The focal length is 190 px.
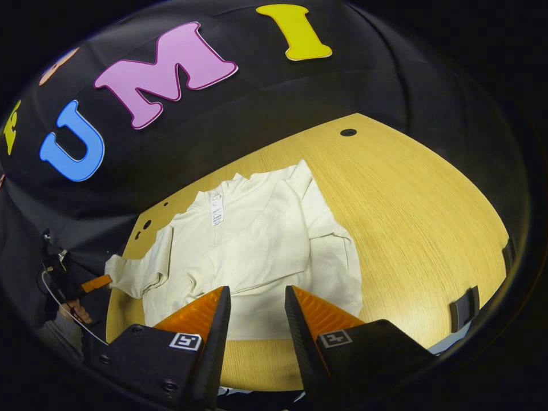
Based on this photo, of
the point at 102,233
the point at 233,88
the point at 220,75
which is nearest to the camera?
the point at 220,75

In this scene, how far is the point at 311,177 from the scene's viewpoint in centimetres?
40.4

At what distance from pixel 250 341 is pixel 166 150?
630 mm

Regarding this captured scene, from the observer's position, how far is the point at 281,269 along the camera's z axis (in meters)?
0.268

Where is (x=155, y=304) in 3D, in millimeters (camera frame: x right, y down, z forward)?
(-267, 264, 302)

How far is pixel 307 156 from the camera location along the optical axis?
518 millimetres

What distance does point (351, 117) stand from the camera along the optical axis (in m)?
0.603

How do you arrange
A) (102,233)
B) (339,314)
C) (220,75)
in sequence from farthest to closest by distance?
1. (102,233)
2. (220,75)
3. (339,314)

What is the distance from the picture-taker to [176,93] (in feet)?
1.206

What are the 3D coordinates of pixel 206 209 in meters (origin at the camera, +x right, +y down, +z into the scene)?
(-0.191, 0.012, 0.502)

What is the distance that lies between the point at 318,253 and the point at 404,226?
0.161 m

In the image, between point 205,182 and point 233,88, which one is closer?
point 233,88

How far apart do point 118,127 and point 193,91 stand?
0.265m

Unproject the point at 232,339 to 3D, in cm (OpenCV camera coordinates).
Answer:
(-5.7, 24.0, 21.2)

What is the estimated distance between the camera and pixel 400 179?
0.323 m

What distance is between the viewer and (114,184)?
506 millimetres

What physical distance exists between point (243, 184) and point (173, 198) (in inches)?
14.33

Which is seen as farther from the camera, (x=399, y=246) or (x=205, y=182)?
(x=205, y=182)

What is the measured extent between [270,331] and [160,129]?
2.071 ft

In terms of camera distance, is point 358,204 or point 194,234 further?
point 194,234

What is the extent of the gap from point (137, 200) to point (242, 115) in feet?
1.896

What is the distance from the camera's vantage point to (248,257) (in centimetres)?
32.8

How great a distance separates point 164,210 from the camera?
628 mm
